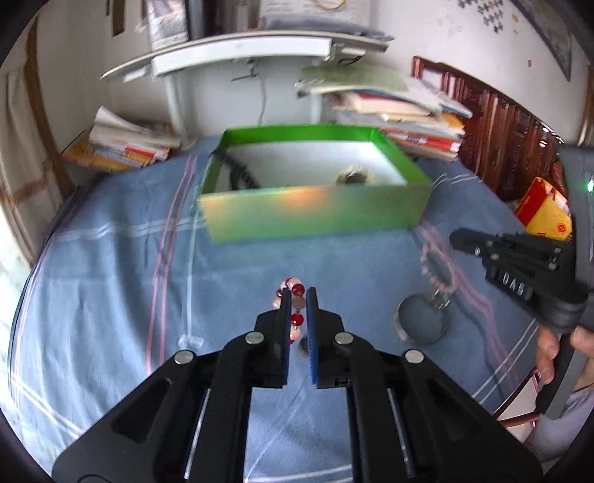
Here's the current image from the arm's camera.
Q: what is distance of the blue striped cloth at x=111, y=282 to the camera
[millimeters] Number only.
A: 216
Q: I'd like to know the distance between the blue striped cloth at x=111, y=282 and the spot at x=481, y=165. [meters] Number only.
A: 1.263
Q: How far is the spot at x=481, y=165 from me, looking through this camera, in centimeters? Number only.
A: 75.1
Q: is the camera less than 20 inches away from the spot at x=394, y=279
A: yes
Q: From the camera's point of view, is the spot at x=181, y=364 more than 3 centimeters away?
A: yes
